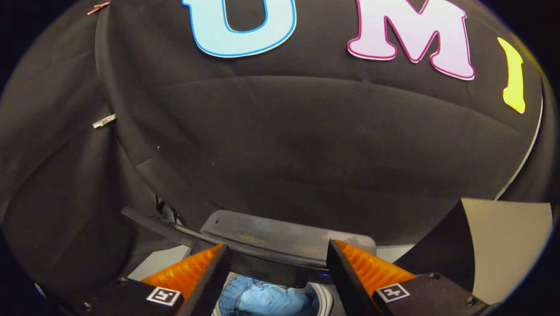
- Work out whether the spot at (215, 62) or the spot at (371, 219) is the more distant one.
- The spot at (371, 219)
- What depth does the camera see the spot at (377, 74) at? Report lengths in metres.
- Roughly 0.387 meters
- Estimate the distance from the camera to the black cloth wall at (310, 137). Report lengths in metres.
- Roughly 0.534 meters
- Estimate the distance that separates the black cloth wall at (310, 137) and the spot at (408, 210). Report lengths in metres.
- Roughly 0.480 meters
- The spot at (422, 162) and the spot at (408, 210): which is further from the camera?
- The spot at (408, 210)
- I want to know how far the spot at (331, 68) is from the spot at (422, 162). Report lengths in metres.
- Roughly 0.392 meters
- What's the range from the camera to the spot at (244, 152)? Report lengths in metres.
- Roughly 0.621 meters
